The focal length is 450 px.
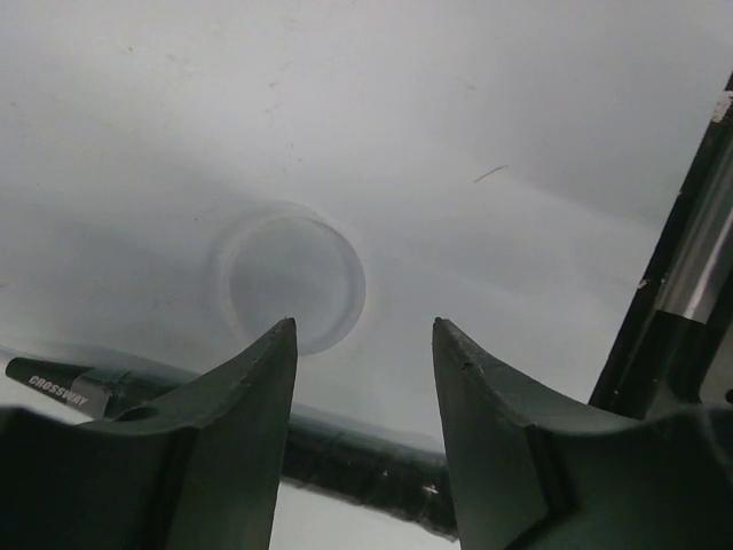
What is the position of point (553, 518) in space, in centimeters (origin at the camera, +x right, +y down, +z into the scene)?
(2.5, 3.3, 6.1)

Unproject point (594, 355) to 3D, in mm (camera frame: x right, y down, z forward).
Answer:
(101, 35, 200)

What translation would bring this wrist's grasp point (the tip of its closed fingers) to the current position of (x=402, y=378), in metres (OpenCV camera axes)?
(0.016, 0.028, 0.053)

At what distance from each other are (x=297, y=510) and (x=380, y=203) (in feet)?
0.484

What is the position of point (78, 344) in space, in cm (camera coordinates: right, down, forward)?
(-13.3, 3.0, 20.2)

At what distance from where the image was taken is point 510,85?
191 millimetres

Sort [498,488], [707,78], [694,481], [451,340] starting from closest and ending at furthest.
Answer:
1. [694,481]
2. [498,488]
3. [451,340]
4. [707,78]

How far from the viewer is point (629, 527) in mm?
45

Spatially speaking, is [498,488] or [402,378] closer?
[498,488]

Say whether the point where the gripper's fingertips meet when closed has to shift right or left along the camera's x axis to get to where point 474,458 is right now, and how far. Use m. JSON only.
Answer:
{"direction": "right", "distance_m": 0.024}

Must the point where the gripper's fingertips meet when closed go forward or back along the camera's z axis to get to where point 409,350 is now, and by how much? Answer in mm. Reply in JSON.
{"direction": "forward", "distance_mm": 52}

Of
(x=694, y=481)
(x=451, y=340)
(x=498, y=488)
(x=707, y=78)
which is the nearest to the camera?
(x=694, y=481)

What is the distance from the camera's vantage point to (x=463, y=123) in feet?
0.631

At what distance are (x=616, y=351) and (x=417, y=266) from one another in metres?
0.099

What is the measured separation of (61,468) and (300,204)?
16.3cm

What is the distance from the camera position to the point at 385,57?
0.191m

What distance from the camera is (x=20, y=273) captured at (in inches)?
7.92

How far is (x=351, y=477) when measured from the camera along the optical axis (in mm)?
185

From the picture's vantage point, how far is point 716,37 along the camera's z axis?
0.614ft

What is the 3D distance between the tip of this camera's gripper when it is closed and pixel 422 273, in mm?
58

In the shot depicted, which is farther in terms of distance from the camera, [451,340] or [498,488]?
[451,340]

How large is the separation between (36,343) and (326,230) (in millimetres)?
143

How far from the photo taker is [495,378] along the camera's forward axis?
9.5 centimetres

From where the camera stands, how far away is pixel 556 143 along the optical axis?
7.57 inches

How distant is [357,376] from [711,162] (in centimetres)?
18.0

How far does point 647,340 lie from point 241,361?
180mm
